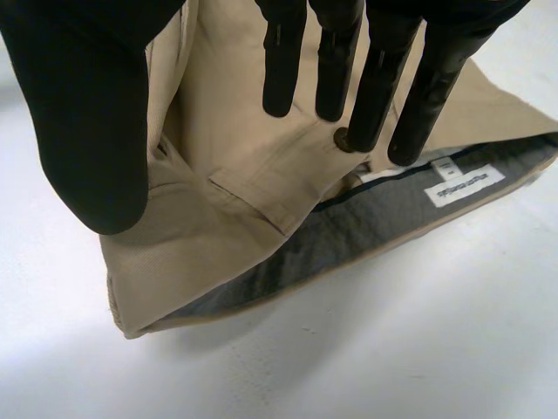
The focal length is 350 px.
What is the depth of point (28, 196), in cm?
20.8
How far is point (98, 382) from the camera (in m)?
0.160
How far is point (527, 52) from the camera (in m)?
0.414
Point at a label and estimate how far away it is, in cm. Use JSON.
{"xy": [462, 185], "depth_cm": 26.1}
